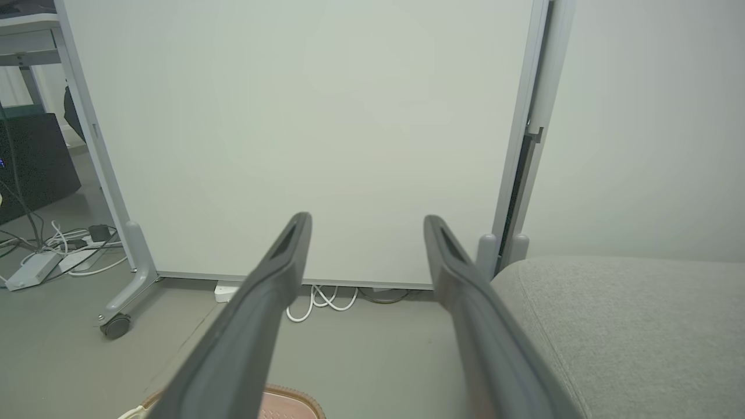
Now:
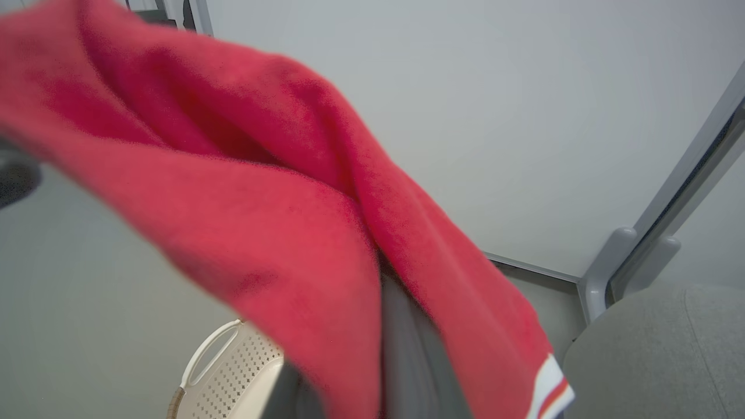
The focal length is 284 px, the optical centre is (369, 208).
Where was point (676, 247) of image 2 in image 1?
[526, 241]
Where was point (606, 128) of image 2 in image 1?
[446, 162]
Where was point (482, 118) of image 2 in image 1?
[356, 168]
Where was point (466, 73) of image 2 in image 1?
[335, 136]
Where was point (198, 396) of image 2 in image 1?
out of view
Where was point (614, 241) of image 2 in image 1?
[483, 247]
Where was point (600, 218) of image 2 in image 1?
[467, 231]
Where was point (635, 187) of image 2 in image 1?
[481, 202]
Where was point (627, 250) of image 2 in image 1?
[494, 252]
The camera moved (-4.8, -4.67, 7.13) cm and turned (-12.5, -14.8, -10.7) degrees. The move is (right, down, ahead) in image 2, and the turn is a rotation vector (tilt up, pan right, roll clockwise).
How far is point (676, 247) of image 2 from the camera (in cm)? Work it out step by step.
Same point in image 1: (526, 241)
Lens distortion: too large to triangulate
Depth by eye: about 52.2 cm
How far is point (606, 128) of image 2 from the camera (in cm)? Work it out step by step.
Same point in image 1: (446, 162)
Lens distortion: too large to triangulate
Depth by eye: about 46.6 cm
